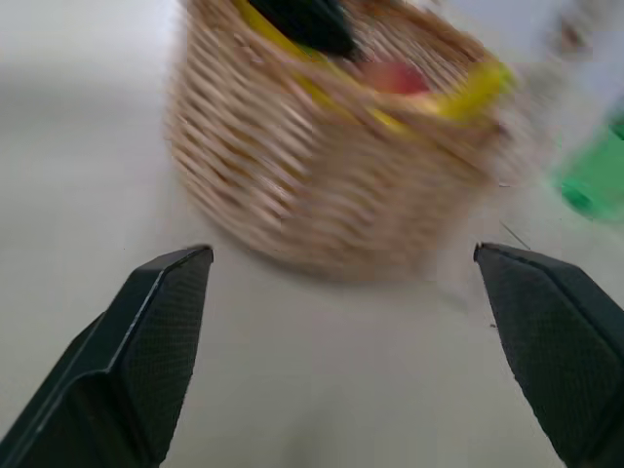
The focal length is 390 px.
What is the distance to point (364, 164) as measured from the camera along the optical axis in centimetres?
15.7

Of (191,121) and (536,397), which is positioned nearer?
(536,397)

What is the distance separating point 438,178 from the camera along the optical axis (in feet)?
0.558

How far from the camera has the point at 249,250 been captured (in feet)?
0.656

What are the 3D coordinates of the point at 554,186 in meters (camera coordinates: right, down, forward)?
(0.236, -0.045, 0.363)

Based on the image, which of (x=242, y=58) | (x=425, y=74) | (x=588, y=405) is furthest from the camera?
(x=425, y=74)

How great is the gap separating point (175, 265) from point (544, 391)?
76mm

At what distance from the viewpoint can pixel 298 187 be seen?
16.9 cm

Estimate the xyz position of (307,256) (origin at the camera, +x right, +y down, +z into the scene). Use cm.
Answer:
(0.0, 1.2, 20.0)

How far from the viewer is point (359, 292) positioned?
20.0 centimetres

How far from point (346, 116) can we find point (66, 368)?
0.121 meters

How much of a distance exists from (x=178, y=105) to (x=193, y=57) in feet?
0.101

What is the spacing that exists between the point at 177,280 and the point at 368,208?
11.3cm

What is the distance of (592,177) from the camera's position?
1.105 feet

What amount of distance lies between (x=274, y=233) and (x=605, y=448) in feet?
0.489

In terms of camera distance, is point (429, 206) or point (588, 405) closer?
point (588, 405)

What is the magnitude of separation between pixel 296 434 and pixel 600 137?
1.097 ft

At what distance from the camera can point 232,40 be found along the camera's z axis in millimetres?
152

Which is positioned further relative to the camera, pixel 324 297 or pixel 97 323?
pixel 324 297

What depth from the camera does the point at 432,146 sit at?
0.157 meters

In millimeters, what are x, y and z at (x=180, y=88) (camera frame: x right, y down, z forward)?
(-63, -72, 190)

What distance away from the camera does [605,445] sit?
0.062m

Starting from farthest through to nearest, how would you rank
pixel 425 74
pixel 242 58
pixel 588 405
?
pixel 425 74 > pixel 242 58 > pixel 588 405
